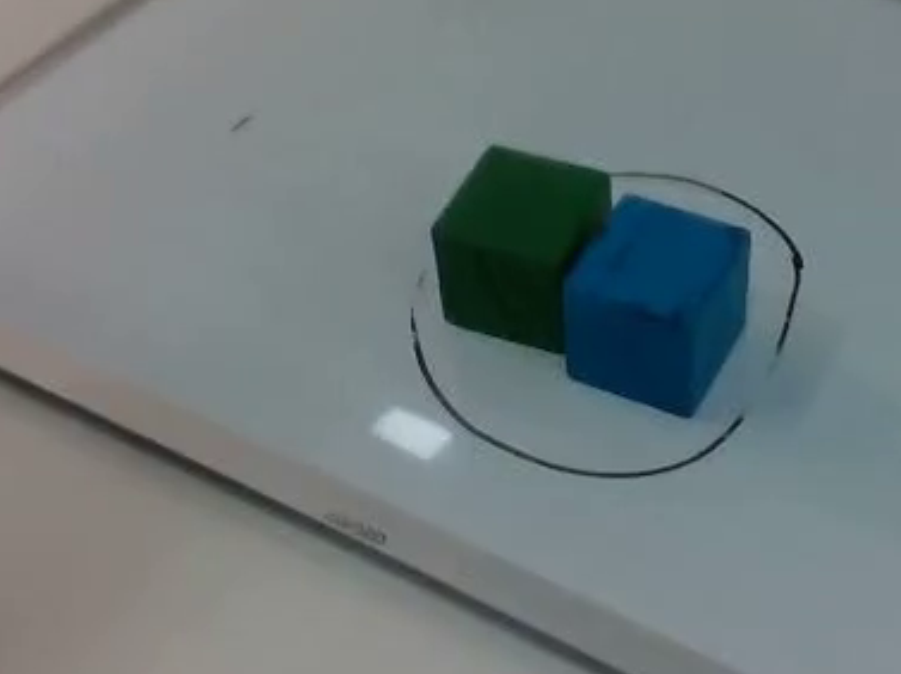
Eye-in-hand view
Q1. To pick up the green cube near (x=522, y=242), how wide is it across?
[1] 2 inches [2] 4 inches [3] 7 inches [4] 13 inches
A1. 1

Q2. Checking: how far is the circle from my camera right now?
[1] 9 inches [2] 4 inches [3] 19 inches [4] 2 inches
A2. 3

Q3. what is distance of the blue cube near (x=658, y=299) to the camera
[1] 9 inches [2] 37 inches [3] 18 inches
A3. 3

